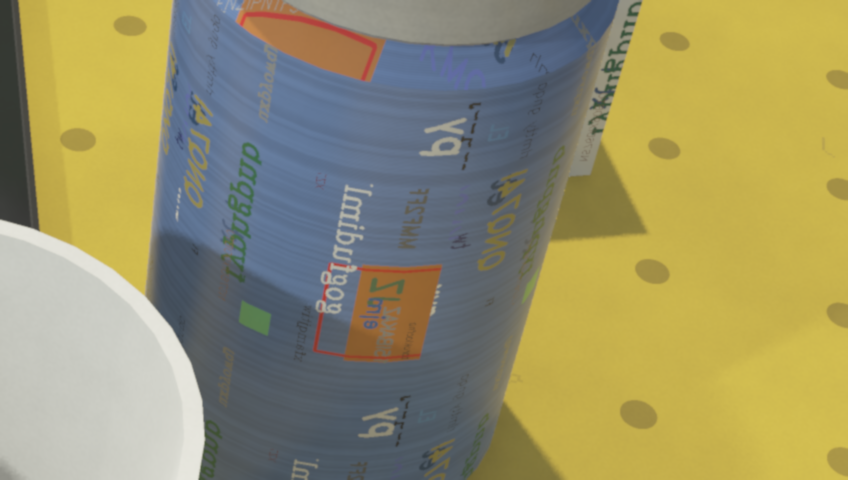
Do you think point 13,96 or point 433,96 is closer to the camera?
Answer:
In this photo, of point 13,96 and point 433,96, the one closer to the camera is point 433,96.
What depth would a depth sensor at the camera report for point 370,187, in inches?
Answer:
Measured from the camera, point 370,187 is 12.7 inches away.
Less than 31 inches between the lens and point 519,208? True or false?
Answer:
True.
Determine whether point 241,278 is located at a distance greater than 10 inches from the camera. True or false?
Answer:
True.
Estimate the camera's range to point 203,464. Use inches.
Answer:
The camera depth at point 203,464 is 15.2 inches.
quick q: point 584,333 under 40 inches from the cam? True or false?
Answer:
True.
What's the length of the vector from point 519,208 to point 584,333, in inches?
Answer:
From point 519,208 to point 584,333 it is 4.4 inches.
